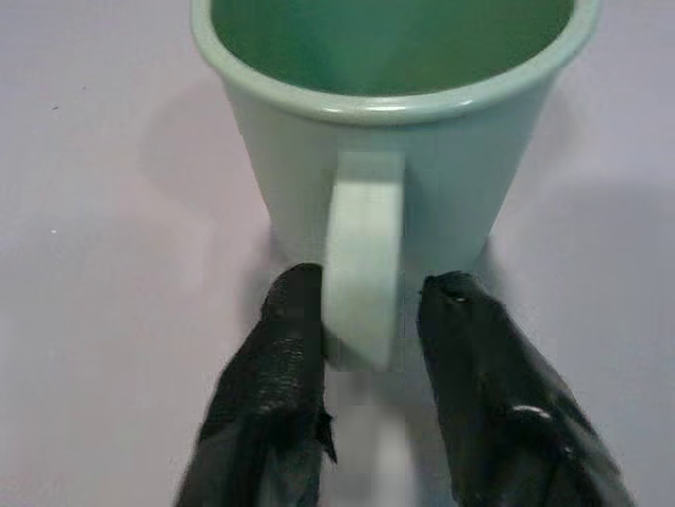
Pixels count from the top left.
Estimate the camera's range to the point at (108, 423). Measure in inches. 4.9
The point at (70, 410) vs the point at (303, 295), which is nearer the lens? point at (303, 295)
What's the z-distance of the point at (571, 236) from the camera, in inches? 5.7
I'd like the distance from the camera to the point at (94, 166). Measure in inches. 6.9
Answer this for the image: the point at (427, 320) closer to the camera than the point at (586, 264)? Answer yes or no. Yes
Could you work out the distance between the point at (70, 410) and the point at (586, 264), in inches? 6.6
how far is the point at (108, 423) from the point at (94, 166) in real life
Measure in inches. 4.1
